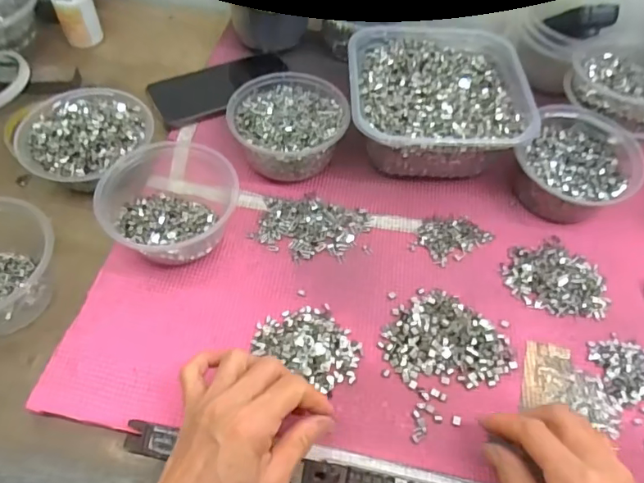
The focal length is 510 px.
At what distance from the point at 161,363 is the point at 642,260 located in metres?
0.438

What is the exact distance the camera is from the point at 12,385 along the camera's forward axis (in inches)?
15.32

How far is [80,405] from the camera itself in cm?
36.9

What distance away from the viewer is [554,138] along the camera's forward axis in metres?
0.504

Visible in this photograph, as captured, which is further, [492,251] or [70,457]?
[492,251]

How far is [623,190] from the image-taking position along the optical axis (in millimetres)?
451

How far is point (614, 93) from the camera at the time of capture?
487mm

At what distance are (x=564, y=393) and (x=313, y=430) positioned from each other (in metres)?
0.203

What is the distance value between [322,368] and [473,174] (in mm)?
251

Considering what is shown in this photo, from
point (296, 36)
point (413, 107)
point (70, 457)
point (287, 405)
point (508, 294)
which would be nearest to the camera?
point (287, 405)

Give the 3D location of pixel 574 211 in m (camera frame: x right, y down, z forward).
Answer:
(0.231, -0.027, 0.466)

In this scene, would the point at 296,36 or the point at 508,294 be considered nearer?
the point at 508,294

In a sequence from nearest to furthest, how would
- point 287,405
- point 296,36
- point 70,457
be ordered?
point 287,405 < point 70,457 < point 296,36

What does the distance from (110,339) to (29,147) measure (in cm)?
20.0

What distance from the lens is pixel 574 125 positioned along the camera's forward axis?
0.506 m

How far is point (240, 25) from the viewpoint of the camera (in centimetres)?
61.1

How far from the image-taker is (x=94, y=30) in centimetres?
62.2

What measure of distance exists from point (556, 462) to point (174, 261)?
1.026 feet

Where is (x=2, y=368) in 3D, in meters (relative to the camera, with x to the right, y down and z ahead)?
(-0.252, 0.100, 0.395)

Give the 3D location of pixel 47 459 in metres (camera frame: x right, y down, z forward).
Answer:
(-0.197, 0.157, 0.361)

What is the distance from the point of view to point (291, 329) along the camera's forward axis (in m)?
0.409

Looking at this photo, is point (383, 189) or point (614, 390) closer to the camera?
point (614, 390)

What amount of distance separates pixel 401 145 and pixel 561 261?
177 millimetres
